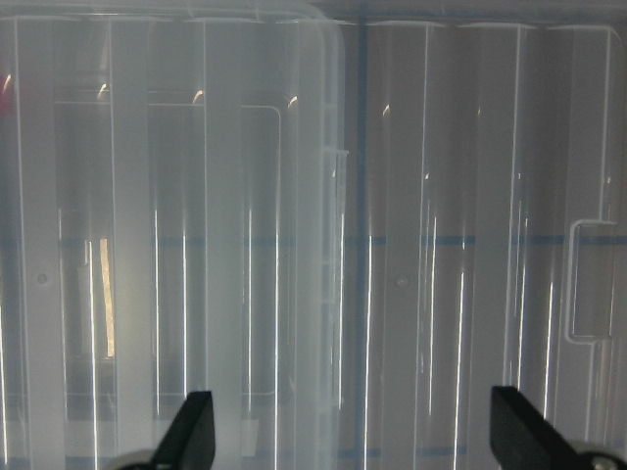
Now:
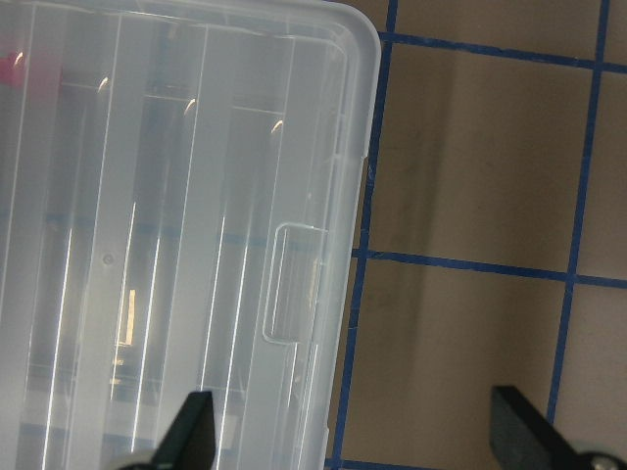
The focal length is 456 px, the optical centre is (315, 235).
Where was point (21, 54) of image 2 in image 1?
[9, 76]
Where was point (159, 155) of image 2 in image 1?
[172, 164]
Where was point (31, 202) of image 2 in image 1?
[47, 229]
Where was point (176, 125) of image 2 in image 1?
[186, 130]
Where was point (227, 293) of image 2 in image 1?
[262, 298]
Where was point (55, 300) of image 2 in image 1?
[86, 327]
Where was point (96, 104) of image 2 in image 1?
[99, 118]
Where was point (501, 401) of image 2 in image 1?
on the gripper
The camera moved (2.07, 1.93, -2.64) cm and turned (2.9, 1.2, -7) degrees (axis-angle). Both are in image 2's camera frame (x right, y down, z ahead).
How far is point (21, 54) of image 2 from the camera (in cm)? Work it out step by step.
Match in image 1: (9, 76)
Lens distortion: small
Corrected for the turn = (9, 76) rotated by (-2.9, -1.2, 7) degrees = (21, 63)
Parallax in y = 63 - 54 = 9 px, too small to triangulate
Depth by eye ≈ 47.5 cm
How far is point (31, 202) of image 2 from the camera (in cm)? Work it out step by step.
Match in image 1: (47, 229)
Lens distortion: small
Corrected for the turn = (47, 229) rotated by (-2.9, -1.2, 7) degrees = (36, 219)
Parallax in y = 219 - 202 = 17 px
Pixels from centre = 219 - 235 = -16 px
Depth = (focal length * move down - pixels from centre * move ahead) / parallax = (456 * 1.93 - (-16) * (-2.64)) / 17 = (880.08 - 42.24) / 17 = 837.84 / 17 = 49.3 cm
